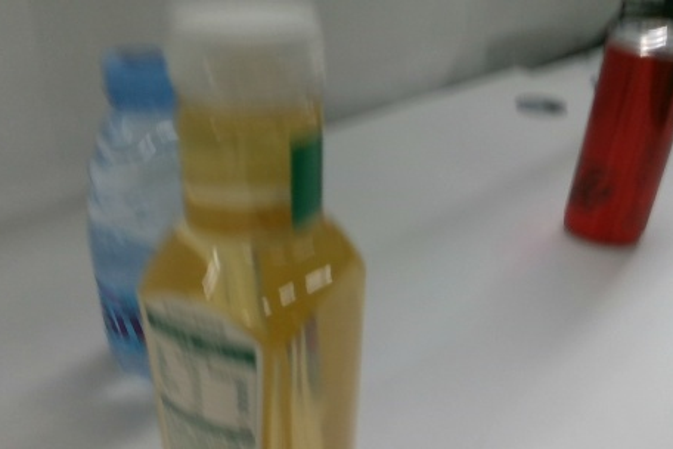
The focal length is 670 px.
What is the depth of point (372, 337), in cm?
34.8
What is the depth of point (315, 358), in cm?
18.2
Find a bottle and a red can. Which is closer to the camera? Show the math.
Bottle: at (251, 293), depth ~ 16.5 cm
Red can: at (651, 52), depth ~ 37.9 cm
Comparison: 16.5 < 37.9
Answer: bottle
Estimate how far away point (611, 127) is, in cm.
40.0
